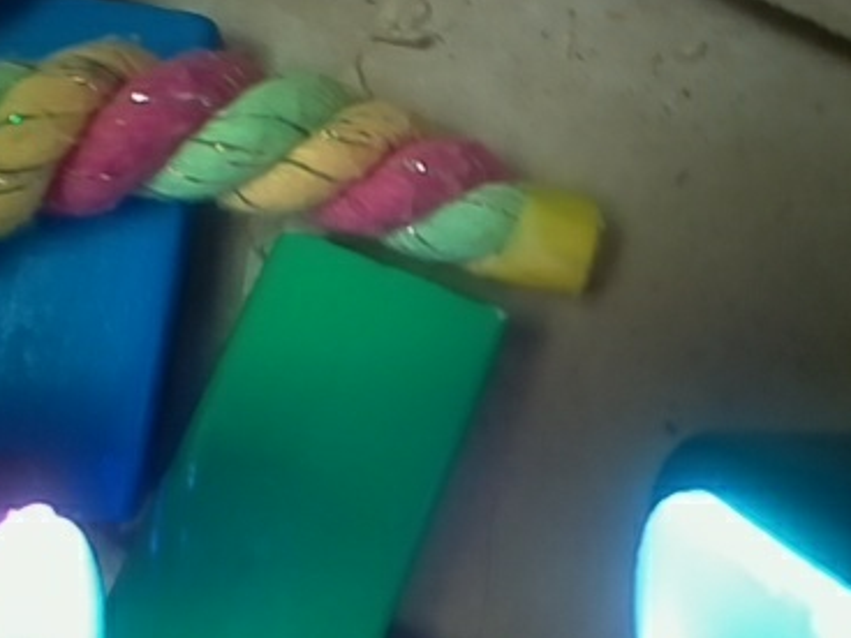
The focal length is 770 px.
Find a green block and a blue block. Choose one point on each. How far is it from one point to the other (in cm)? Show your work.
Green block: at (253, 602), depth ≈ 8.8 cm
Blue block: at (38, 352), depth ≈ 9.6 cm
Gap in the image plane ≈ 4.0 cm
Depth gap = 9.6 - 8.8 = 0.8 cm
Straight-line distance = √(gap in the image plane² + depth gap²) = √(4.0² + 0.8²) = 4.1 cm
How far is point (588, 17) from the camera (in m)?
0.118
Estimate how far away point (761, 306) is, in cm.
11.2
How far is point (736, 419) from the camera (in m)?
0.111
